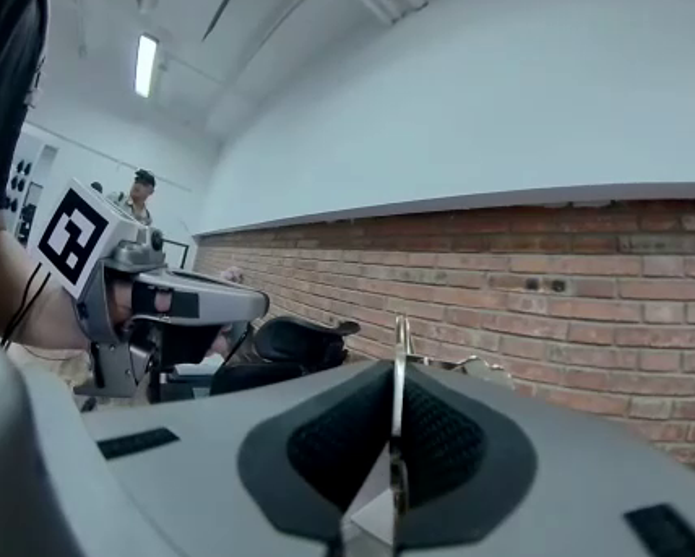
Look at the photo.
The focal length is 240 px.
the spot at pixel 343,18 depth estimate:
1.3 m
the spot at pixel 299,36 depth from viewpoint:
1.5 m
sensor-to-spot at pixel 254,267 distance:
1.8 m
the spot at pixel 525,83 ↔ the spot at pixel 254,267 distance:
1.9 m
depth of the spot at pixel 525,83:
0.5 m
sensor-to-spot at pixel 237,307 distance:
0.2 m
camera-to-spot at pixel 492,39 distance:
0.5 m
